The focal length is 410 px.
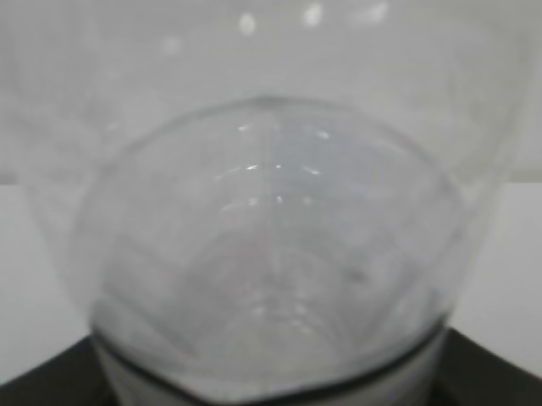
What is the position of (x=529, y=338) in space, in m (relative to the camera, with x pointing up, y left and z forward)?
(-0.073, -0.123, 0.201)

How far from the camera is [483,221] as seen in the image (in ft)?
0.894

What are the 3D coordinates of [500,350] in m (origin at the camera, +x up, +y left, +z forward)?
(-0.077, -0.108, 0.198)

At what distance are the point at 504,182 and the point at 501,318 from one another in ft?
0.428

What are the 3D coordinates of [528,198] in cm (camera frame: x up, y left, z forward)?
(-0.7, -17.6, 28.9)

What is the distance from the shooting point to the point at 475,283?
23.3cm

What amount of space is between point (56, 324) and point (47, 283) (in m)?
0.039

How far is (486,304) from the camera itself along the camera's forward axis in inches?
8.67

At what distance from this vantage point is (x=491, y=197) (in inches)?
11.46

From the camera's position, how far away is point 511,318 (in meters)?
0.212

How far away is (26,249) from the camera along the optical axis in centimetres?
29.8

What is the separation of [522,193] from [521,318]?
116mm

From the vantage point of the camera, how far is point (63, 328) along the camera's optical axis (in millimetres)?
235

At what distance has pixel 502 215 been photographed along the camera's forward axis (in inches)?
10.92

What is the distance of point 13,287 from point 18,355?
5.9 centimetres

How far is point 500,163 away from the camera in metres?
0.308
